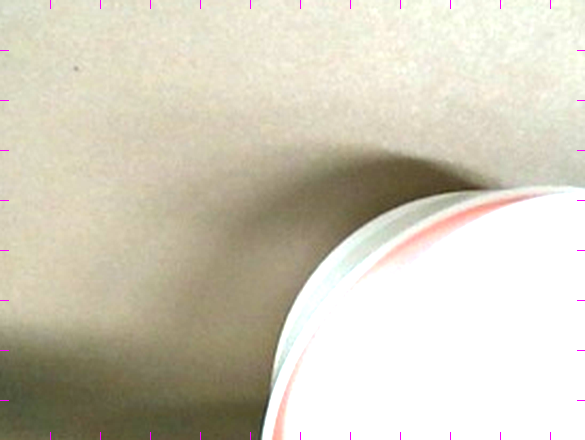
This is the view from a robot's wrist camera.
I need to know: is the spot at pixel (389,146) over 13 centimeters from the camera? Yes.
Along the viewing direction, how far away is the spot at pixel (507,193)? Around 18.7 centimeters.
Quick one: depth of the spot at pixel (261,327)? Around 21.0 centimeters.
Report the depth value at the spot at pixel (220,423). Around 21.4 centimeters.
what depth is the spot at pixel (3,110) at Around 18.6 centimeters.
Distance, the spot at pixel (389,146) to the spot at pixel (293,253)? Around 3.6 centimeters.
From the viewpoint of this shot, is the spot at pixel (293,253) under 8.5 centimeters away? No.
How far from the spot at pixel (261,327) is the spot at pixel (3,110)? Around 7.9 centimeters.
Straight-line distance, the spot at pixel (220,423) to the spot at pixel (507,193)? Around 9.4 centimeters.
